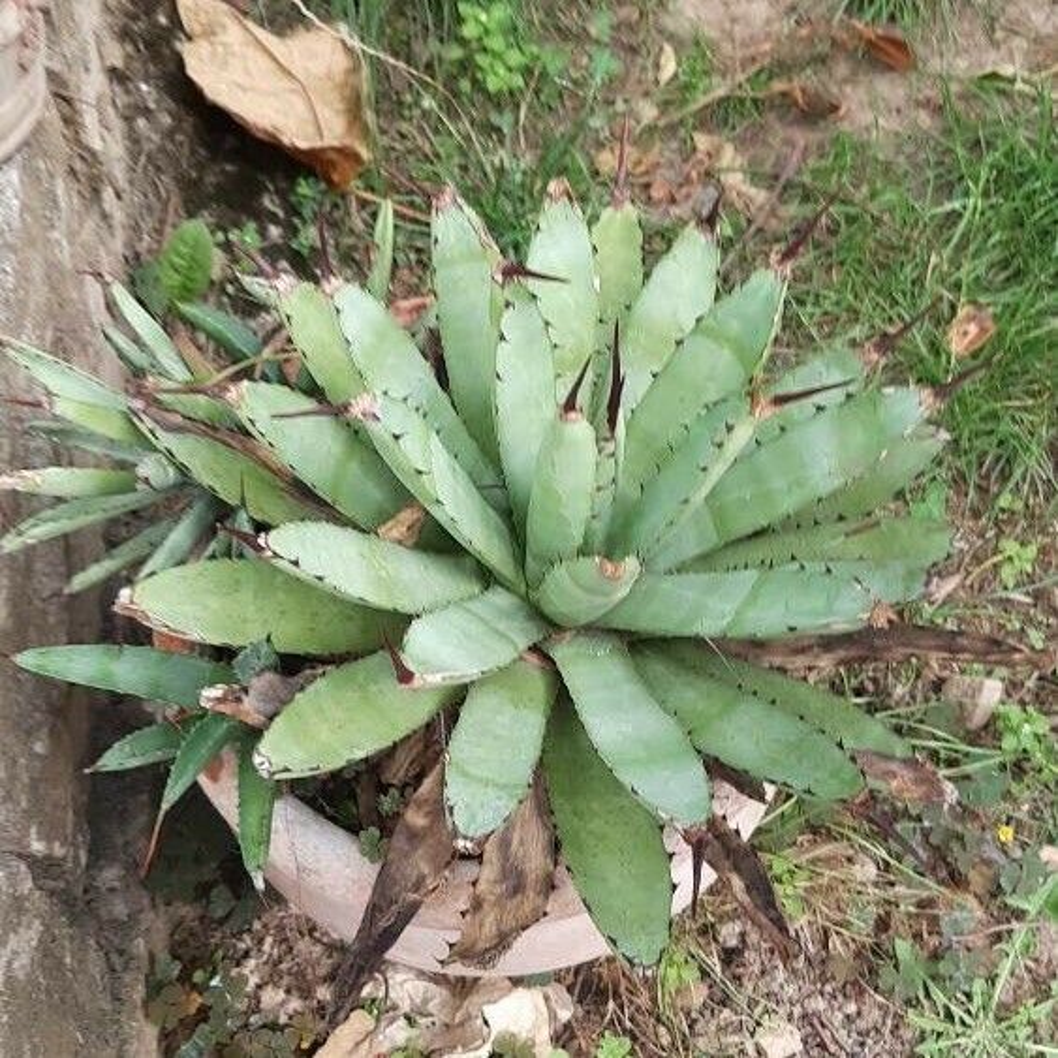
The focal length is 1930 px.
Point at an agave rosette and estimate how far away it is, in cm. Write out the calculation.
Location: (538, 545)
Edges: (19, 658), (936, 523)
Apparent size = √((936 - 19)² + (658 - 523)²) = 927 px
True size ≈ 57.0 cm
Distance = focal length × true size / apparent size = 1930 × 57.0 / 927 = 118.7 cm
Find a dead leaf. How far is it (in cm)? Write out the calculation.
Location: (399, 887)
Edges: (335, 1023), (442, 762)
Apparent size = √((442 - 335)² + (1023 - 762)²) = 282 px
True size ≈ 16.9 cm
Distance = focal length × true size / apparent size = 1930 × 16.9 / 282 = 115.7 cm
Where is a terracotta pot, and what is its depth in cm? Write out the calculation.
Location: (436, 925)
Edges: (267, 869), (679, 908)
Apparent size = √((679 - 267)² + (908 - 869)²) = 414 px
True size ≈ 27.6 cm
Distance = focal length × true size / apparent size = 1930 × 27.6 / 414 = 128.7 cm
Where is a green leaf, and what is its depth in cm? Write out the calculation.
Location: (795, 470)
Edges: (653, 560), (919, 393)
Apparent size = √((919 - 653)² + (560 - 393)²) = 314 px
True size ≈ 19.5 cm
Distance = focal length × true size / apparent size = 1930 × 19.5 / 314 = 119.9 cm
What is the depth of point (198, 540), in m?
1.296
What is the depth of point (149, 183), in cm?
167.5
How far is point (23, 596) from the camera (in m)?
1.344
